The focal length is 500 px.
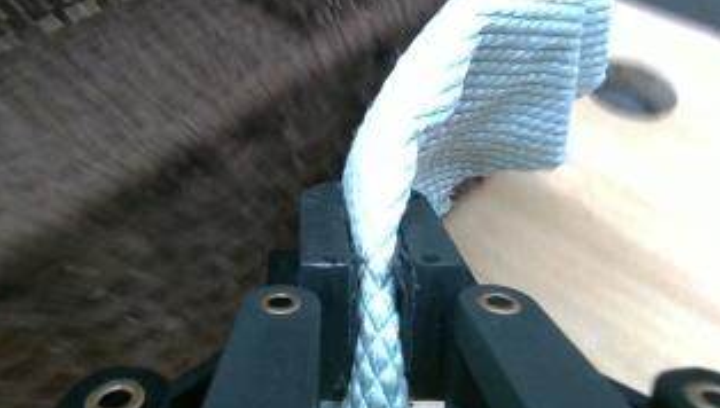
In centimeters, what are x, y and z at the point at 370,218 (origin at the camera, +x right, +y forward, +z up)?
(0.2, 8.9, -0.3)

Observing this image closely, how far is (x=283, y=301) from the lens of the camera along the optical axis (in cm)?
7.1

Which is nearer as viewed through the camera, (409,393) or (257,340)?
(257,340)

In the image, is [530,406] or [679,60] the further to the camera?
[679,60]

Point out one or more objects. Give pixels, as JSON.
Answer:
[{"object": "basket wall", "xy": [60, 147]}]

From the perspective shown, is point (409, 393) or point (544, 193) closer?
point (409, 393)

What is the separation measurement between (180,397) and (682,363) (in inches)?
7.94

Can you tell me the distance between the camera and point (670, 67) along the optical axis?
0.31 m

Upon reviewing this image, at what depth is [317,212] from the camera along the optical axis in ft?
0.30

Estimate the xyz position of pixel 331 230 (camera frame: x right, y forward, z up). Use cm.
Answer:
(-0.5, 8.7, -0.5)

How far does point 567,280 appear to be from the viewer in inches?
8.56

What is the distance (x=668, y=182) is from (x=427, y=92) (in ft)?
0.70

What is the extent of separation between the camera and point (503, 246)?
8.90 inches

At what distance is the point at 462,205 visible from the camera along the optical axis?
23.9 centimetres

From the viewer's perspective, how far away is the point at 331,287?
7.7 cm

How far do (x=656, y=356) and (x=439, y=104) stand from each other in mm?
165

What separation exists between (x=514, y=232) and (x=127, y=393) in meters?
0.20

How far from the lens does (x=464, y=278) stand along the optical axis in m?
0.08
